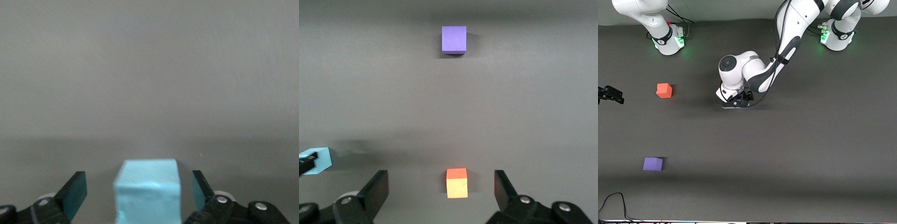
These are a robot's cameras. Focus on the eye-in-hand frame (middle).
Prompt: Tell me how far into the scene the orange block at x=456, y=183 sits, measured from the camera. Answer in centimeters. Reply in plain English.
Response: In camera coordinates, the orange block at x=456, y=183 has a depth of 52.1 centimeters.

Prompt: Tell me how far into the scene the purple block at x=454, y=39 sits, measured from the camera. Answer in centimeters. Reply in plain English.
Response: In camera coordinates, the purple block at x=454, y=39 has a depth of 45.7 centimeters.

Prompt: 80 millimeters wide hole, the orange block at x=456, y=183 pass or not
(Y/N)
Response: Y

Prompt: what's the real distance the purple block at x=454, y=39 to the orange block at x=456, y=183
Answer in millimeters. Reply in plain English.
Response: The 3D distance between the purple block at x=454, y=39 and the orange block at x=456, y=183 comes to 395 millimeters.

